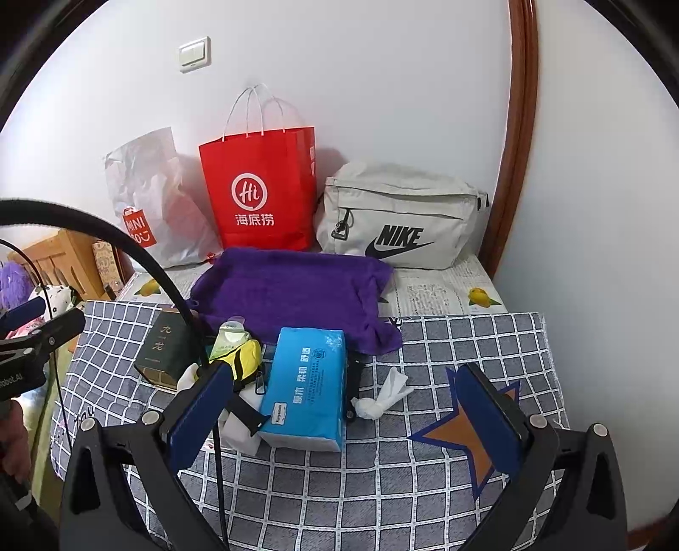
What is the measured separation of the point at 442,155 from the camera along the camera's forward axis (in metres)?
0.564

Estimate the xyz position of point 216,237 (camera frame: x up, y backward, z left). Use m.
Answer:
(0.128, -0.595, 0.323)

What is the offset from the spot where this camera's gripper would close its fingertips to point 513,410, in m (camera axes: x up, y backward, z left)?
(-0.003, 0.063, -0.054)

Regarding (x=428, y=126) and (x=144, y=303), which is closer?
(x=144, y=303)

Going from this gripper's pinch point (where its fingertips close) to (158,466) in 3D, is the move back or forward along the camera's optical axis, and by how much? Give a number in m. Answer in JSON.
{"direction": "back", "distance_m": 0.088}

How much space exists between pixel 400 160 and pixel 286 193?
29.7 cm

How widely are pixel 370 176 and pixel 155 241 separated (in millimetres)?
489

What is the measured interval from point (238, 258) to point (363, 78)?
50.2 cm

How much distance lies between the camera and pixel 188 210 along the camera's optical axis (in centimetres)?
49.9

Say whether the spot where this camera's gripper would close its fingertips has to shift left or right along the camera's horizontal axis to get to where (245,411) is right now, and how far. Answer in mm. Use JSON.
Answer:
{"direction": "left", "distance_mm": 111}

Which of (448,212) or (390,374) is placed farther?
(448,212)

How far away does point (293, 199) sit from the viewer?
496 mm

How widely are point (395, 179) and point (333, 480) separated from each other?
53.4 centimetres

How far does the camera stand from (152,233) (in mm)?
449

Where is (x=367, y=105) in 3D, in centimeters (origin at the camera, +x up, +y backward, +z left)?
(42.1, -49.3, -5.2)

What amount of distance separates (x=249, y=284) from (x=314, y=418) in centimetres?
32.9

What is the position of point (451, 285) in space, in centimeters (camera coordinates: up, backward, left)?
(0.6, -51.4, -22.3)

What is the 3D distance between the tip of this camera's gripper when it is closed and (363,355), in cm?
26.4

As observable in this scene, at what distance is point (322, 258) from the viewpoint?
52.8 centimetres

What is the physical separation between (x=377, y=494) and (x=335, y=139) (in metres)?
0.667

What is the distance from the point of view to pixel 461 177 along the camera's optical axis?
1.959 feet

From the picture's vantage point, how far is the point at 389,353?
385 mm

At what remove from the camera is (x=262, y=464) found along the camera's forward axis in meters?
0.253

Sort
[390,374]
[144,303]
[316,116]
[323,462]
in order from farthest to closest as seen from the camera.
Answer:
[316,116], [144,303], [390,374], [323,462]

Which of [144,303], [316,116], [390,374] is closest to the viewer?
[390,374]

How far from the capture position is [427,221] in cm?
49.9

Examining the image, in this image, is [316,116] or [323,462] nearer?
[323,462]
